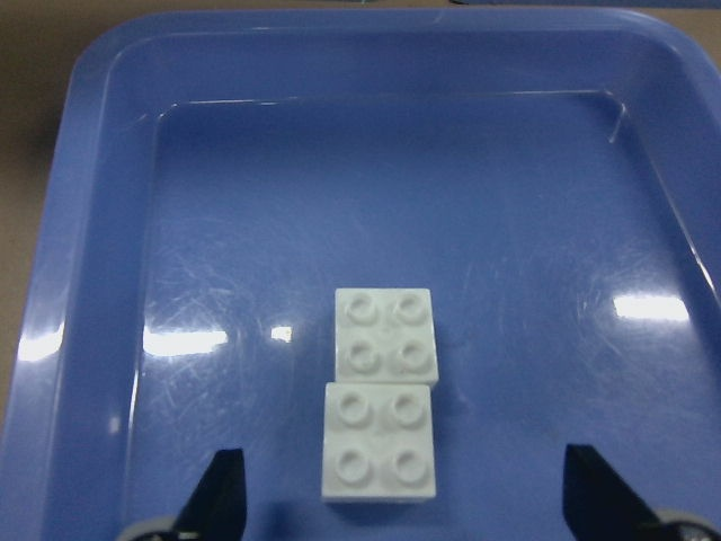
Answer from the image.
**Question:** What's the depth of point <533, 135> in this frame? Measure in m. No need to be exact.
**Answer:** approx. 0.24 metres

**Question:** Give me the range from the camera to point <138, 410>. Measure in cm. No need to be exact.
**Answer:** approx. 17 centimetres

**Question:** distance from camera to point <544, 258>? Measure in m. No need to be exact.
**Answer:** approx. 0.21 metres

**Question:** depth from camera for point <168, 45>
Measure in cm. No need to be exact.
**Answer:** approx. 22 centimetres

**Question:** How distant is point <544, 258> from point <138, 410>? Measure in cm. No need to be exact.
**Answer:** approx. 16 centimetres

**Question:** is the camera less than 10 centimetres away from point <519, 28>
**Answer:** no

